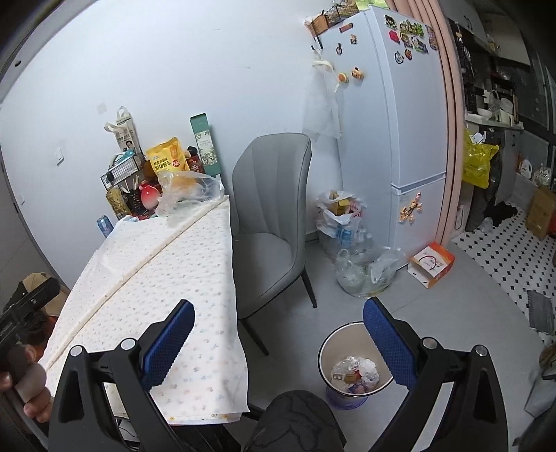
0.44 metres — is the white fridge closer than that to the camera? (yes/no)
No
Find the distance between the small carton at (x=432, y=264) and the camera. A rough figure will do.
Around 1.01 metres.
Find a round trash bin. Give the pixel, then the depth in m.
(x=354, y=370), 0.64 metres
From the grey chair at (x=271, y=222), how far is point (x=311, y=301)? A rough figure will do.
It comes to 0.53 metres.
